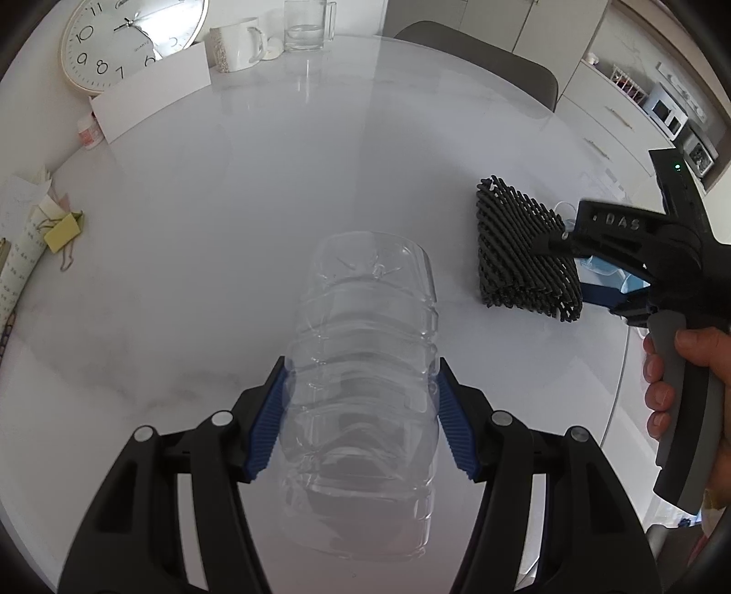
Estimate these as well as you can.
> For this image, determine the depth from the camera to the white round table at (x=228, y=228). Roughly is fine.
About 19 cm.
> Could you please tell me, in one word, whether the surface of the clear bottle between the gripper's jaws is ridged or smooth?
Ridged
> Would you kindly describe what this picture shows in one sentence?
A gripper with blue pads holds a clear plastic bottle over a white table, while a hand on the right holds another tool by a black textured object, with a clock and mugs in the background.
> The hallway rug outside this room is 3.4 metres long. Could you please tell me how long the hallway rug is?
The hallway rug is 3.4 metres long.
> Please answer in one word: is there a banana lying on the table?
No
